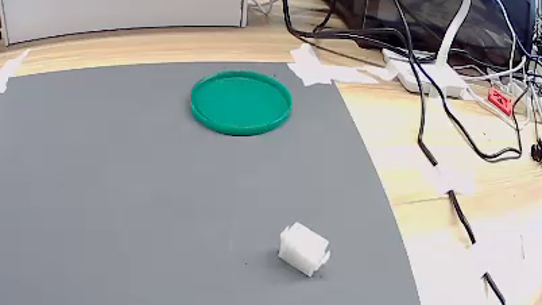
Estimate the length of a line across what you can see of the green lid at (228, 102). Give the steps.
Real size ≈ 8.6 cm
Opposite edges: (190, 102), (291, 102)
Apparent size = 291 - 190 = 101 px
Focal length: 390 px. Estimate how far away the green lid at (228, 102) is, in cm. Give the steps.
Distance from the camera = focal length * real size / apparent size = 390 * 8.6 / 101 = 33.2 cm
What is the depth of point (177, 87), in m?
0.348
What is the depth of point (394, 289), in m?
0.194
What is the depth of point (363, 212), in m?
0.241
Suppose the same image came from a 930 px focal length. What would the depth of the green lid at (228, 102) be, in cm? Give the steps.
Distance from the camera = focal length * real size / apparent size = 930 * 8.6 / 101 = 79.2 cm
